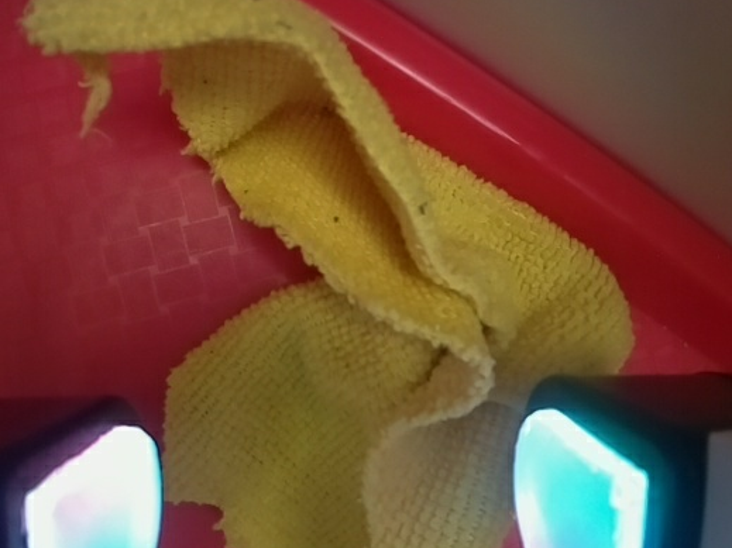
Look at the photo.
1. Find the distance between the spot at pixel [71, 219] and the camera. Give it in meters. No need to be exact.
0.11m from the camera.
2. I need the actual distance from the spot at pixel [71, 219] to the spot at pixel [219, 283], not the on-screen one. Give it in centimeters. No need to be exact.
approx 4cm
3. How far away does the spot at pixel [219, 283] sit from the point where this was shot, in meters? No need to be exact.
Looks like 0.11m.
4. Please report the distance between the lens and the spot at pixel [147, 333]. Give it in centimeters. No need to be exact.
It's 11cm away.
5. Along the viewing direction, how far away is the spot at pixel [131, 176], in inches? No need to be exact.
4in.
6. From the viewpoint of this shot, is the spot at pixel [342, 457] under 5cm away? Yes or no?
no
